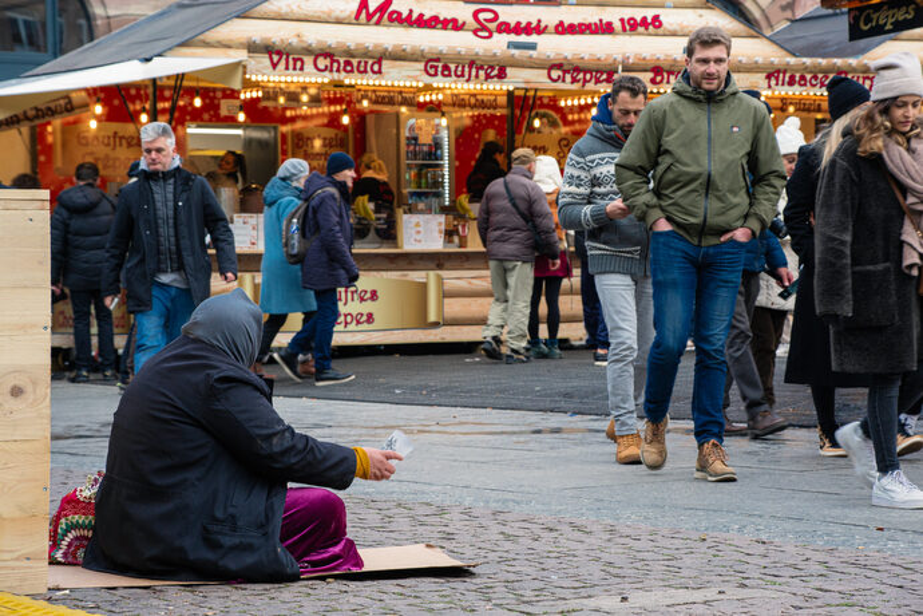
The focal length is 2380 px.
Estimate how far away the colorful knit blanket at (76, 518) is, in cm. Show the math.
Opposite edges: (96, 472), (77, 565)
Real size ≈ 32.6 cm
Apparent size = √((96 − 77)² + (565 − 472)²) = 95 px
Distance = focal length × real size ÷ apparent size = 2380 × 32.6 ÷ 95 = 816.7 cm
